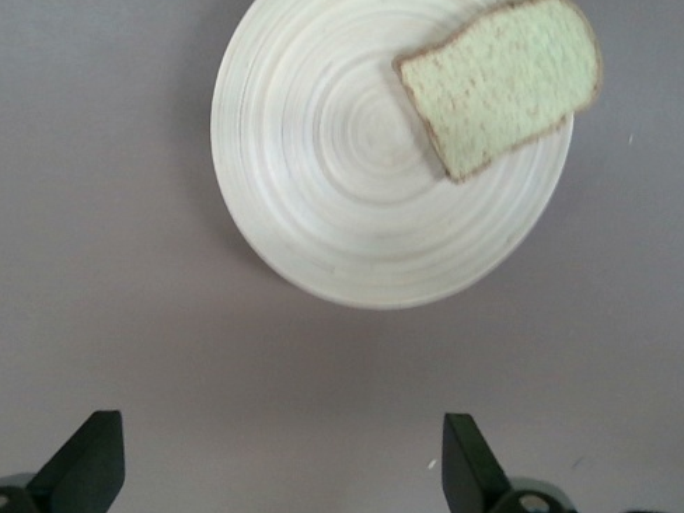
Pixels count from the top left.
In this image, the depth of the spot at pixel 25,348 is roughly 46.8 cm.
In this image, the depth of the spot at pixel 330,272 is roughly 48.4 cm.
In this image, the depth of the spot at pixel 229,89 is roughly 40.3 cm.
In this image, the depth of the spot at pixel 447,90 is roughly 44.4 cm.
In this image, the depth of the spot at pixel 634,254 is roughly 58.3 cm.
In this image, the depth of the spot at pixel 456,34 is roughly 43.0 cm.
